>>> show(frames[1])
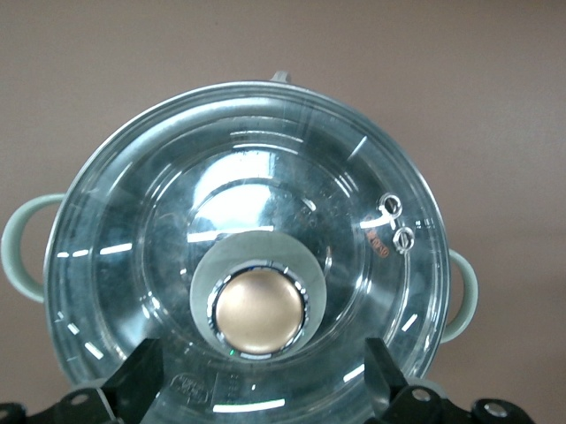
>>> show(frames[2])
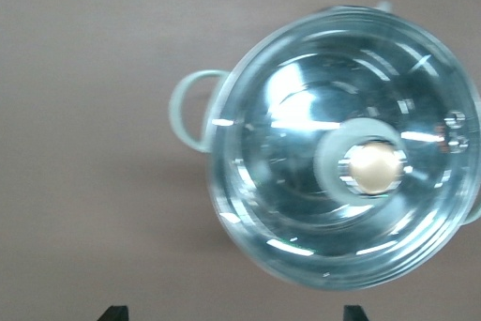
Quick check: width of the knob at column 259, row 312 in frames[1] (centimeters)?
Best guess: 3.7cm.
